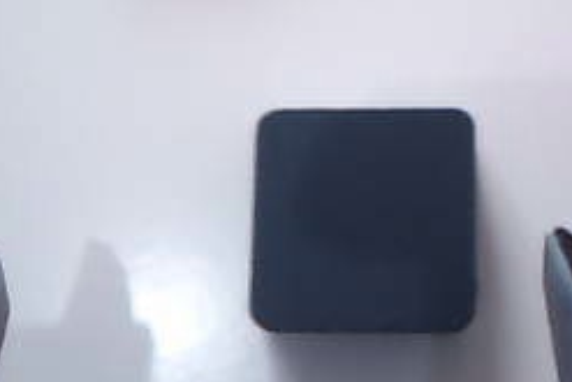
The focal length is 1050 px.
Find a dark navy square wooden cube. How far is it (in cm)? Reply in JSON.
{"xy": [362, 209], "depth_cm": 15.4}
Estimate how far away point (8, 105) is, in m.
0.17
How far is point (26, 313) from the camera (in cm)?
16.8
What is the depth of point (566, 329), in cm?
10.9
